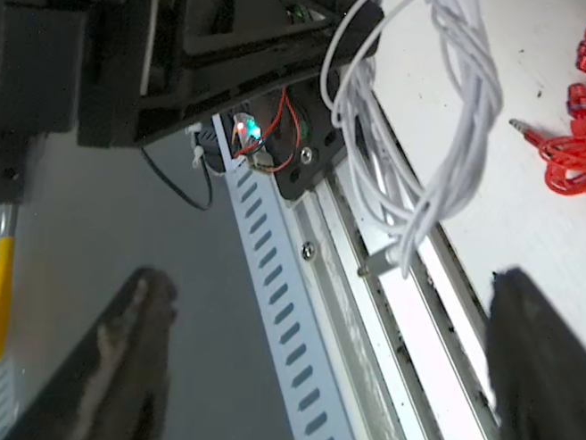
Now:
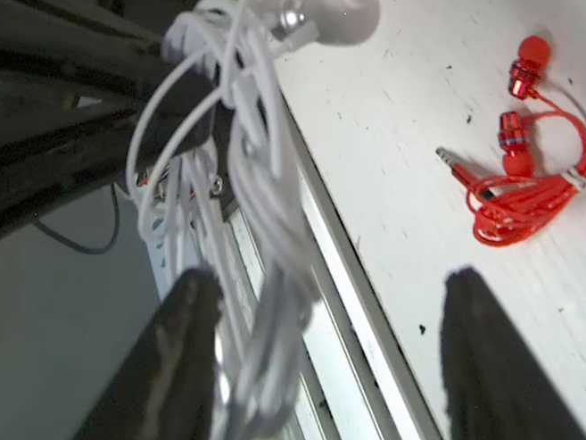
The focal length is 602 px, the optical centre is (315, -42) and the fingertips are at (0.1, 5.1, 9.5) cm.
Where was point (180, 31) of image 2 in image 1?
out of view
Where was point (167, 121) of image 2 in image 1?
[355, 34]
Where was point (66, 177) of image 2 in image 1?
[280, 67]
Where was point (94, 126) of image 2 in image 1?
[298, 36]
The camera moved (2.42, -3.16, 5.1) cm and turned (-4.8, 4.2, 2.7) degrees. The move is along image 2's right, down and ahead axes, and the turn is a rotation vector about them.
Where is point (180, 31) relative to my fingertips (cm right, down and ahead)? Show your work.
Match in image 1: out of view, so can't triangulate
Depth by eye ≈ 12.9 cm
Right of the camera = (x - centre x) * depth / focal length = (180 - 315) * 12.9 / 602 = -2.9 cm
Down from the camera = (y - centre y) * depth / focal length = (31 - (-42)) * 12.9 / 602 = 1.6 cm
Offset = (right, down, depth) - fingertips = (-2.9, 1.6, 12.9) - (0.1, 5.1, 9.5) = (-3.0, -3.5, 3.4) cm
Is that point where the fingertips would close? no
